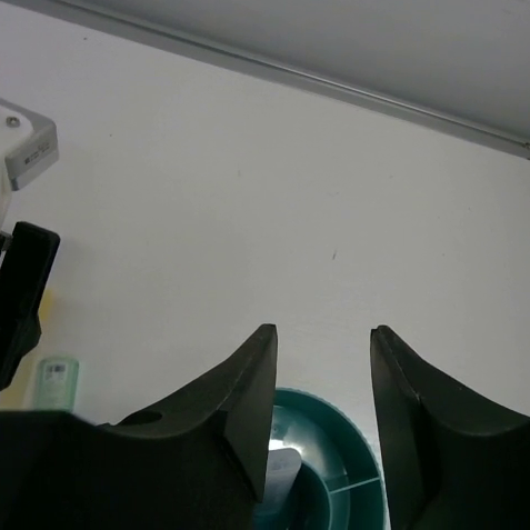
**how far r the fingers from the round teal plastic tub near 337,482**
Estimated at 20.5 centimeters.

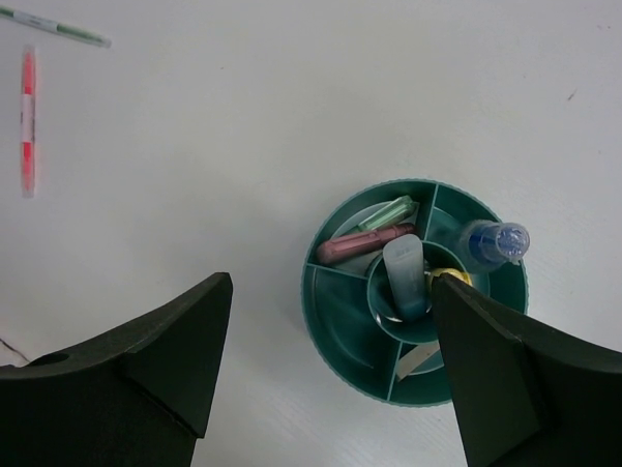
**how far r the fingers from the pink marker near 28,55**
Estimated at 44.0 centimeters.

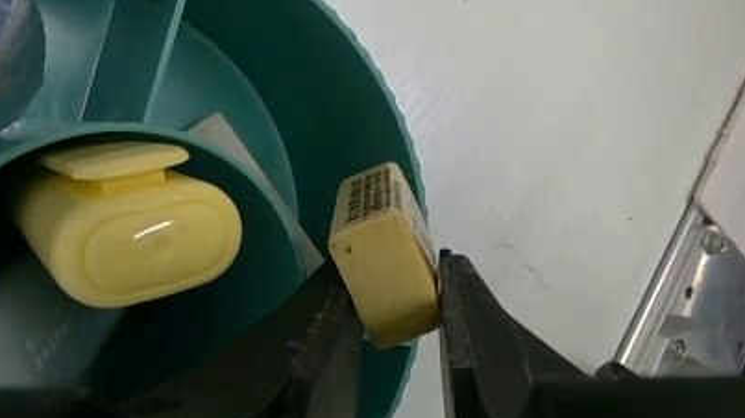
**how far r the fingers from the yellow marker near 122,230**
Estimated at 7.1 centimeters.

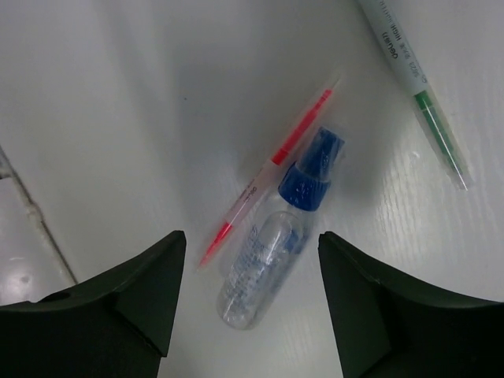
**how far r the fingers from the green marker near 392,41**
Estimated at 10.9 centimeters.

